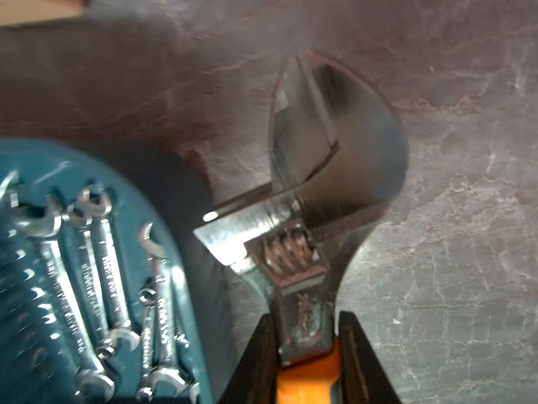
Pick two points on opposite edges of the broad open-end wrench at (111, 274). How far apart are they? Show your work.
Real span ≈ 12.8 cm
Edge pixels: (90, 185), (130, 349)
Span in the image = √((130 − 90)² + (349 − 185)²) = 169 px
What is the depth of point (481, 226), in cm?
16.4
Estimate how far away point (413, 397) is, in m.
0.210
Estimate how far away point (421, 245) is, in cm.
17.0
